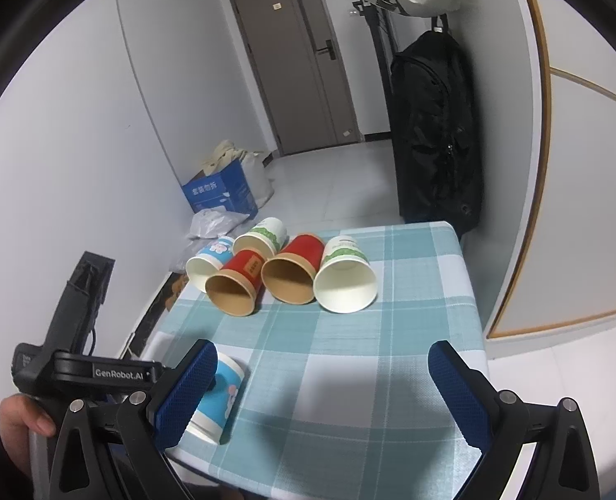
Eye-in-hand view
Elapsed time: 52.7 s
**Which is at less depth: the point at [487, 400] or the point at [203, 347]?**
point at [487, 400]

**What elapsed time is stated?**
52.7 s

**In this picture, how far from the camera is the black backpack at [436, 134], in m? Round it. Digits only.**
0.35

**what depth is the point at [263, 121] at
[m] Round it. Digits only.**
2.28

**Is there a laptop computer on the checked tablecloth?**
No, there is no laptop computer on the checked tablecloth.

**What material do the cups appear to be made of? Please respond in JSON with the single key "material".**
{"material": "paper"}

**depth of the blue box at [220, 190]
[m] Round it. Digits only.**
1.26

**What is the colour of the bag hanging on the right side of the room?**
The bag is black.

